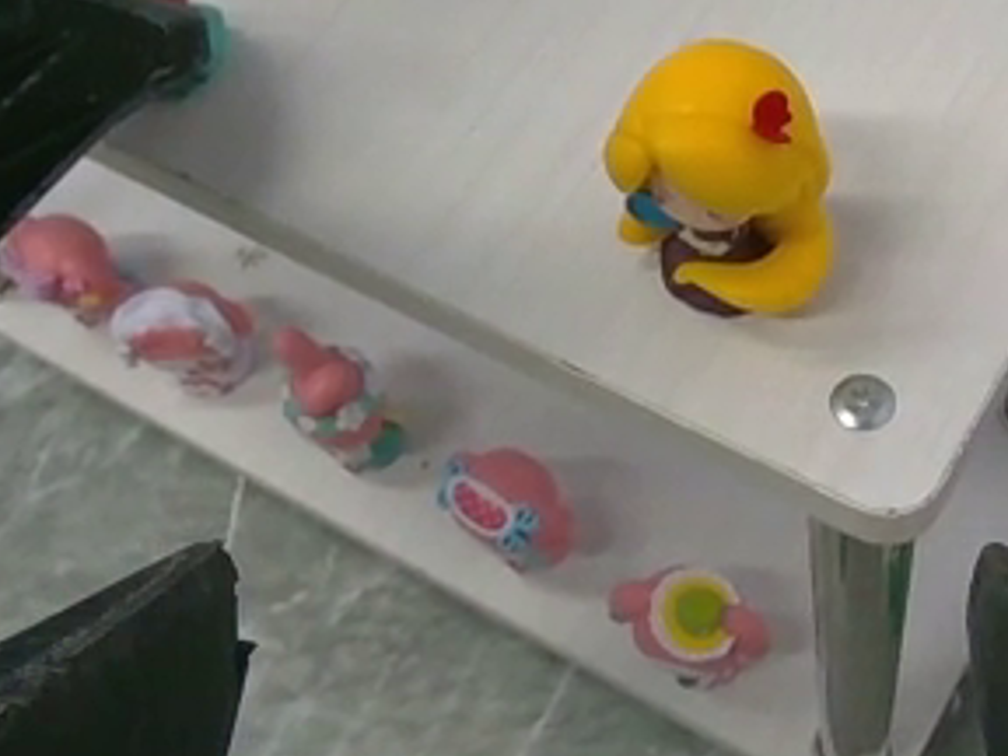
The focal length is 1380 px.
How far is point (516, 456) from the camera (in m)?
0.528
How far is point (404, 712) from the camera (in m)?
0.605
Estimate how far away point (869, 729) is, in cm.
44.2
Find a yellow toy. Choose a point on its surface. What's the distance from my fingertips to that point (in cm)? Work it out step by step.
Where the fingertips would meet: at (599, 579), depth ~ 14.9 cm
Yellow toy: at (719, 169), depth ~ 22.6 cm
Ahead = object depth - fingertip depth = 22.6 - 14.9 = 7.7 cm
Right of the fingertips ~ 1.7 cm
Down from the fingertips ~ -5.8 cm
Distance = sqrt(ahead**2 + right**2 + down**2) = sqrt(7.7**2 + 1.7**2 + (-5.8)**2) = 9.8 cm
